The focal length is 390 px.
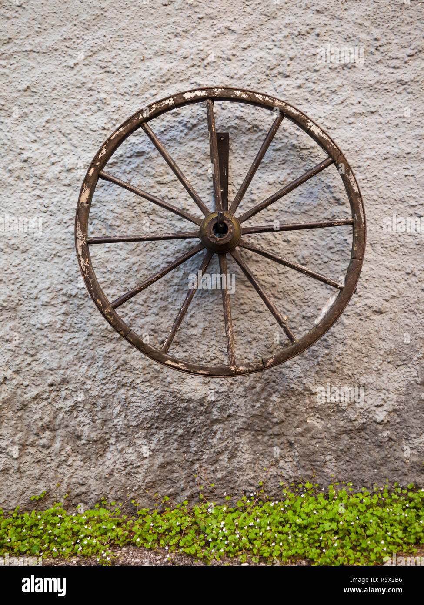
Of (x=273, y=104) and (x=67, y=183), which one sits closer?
(x=273, y=104)

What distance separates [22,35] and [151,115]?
3.43ft

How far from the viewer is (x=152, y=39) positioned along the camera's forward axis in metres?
1.84

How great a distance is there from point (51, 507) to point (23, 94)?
1.94 metres

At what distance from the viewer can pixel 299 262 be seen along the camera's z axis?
181 centimetres

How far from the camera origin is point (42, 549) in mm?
1543

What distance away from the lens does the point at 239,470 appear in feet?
5.77

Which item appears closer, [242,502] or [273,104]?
[273,104]

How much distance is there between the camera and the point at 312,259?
1807 millimetres

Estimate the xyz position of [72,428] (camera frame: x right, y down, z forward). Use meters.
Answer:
(-0.64, 0.58, 1.78)

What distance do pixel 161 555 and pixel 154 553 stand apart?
3cm

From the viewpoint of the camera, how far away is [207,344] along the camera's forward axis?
1.79 metres

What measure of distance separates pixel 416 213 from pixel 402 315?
1.58 ft

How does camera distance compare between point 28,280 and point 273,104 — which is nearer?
point 273,104

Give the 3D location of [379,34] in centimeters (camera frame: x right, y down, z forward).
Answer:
(79, -127, 182)

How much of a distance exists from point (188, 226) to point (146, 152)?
0.40 m

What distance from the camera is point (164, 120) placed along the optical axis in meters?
1.81

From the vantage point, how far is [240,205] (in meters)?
1.81

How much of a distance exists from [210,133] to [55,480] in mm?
1638

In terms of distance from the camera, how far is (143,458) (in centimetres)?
176

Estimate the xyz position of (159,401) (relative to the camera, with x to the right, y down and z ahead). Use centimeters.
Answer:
(-24, 45, 176)
